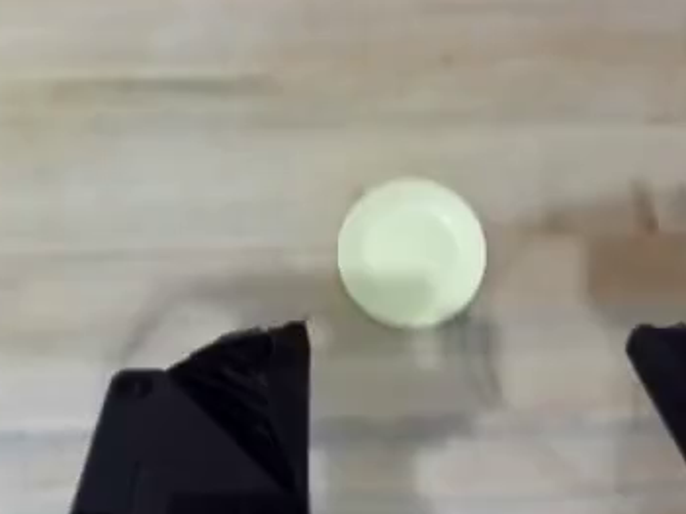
- Edge to edge, how wide is the plate? A rough figure will do. Reply in plain English.
- Side to side, the width of the plate is about 116 mm.
